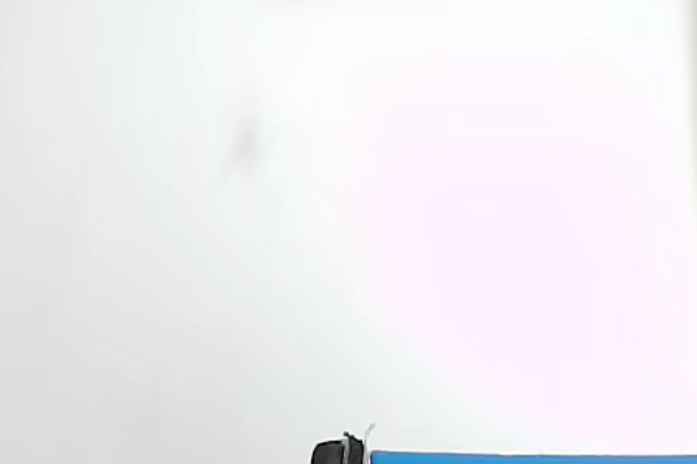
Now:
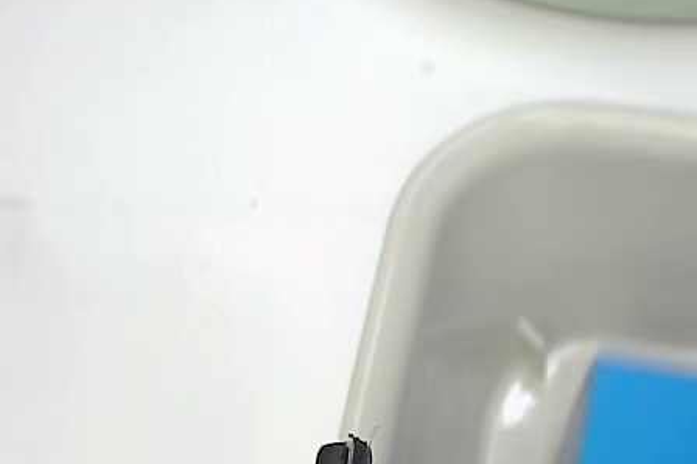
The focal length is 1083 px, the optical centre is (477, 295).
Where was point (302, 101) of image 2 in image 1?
out of view
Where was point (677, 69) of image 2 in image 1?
out of view
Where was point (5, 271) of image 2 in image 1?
out of view
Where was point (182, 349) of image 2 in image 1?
out of view
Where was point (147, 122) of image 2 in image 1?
out of view
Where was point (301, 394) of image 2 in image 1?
out of view
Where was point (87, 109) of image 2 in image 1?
out of view
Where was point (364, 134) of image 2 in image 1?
out of view
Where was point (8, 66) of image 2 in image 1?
out of view
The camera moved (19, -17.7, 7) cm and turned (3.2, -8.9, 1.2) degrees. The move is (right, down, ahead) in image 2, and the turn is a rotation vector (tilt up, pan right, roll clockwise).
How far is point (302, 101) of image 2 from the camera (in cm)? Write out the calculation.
Same point in image 1: out of view, so can't triangulate
Estimated depth ≈ 38.9 cm
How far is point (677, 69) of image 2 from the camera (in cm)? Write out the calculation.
Same point in image 1: out of view, so can't triangulate
Estimated depth ≈ 39.1 cm
